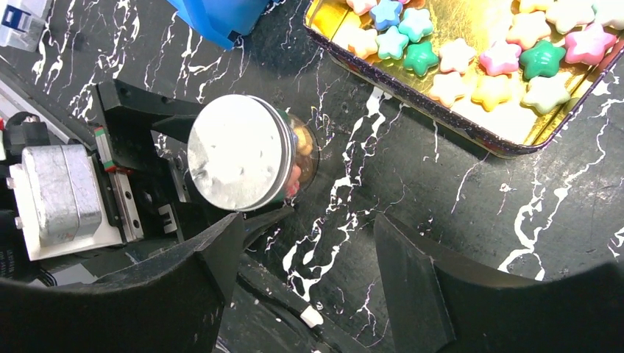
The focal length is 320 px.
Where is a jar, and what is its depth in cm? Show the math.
Pixel: (252, 154)
Edges: (253, 97), (253, 209)
Size in pixels = 209 - 97 = 112 px
Physical size: about 7.7 cm
Depth = focal length * physical size / size in pixels = 320 * 7.7 / 112 = 22.0 cm
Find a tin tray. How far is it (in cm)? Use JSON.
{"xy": [512, 130], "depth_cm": 21.4}
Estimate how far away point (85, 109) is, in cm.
39.8
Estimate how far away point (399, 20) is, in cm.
23.7
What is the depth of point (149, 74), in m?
0.354
